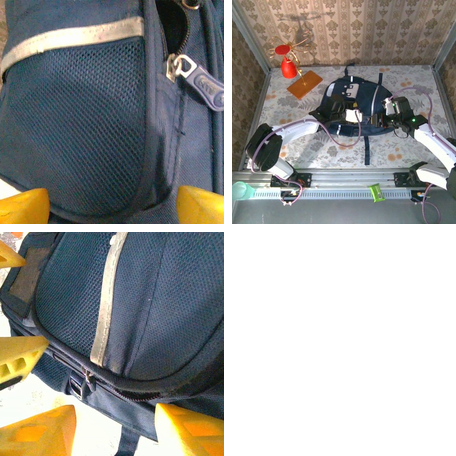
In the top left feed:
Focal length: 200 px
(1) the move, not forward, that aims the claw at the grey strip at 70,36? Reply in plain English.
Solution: Depth aside, aligning with the grey strip at 70,36 needs a move of 2.2 cm to the left and 6.7 cm up.
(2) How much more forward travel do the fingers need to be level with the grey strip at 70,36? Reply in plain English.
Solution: Looking down the gripper's axis, the fingertips are behind the grey strip at 70,36 by 4.9 cm.
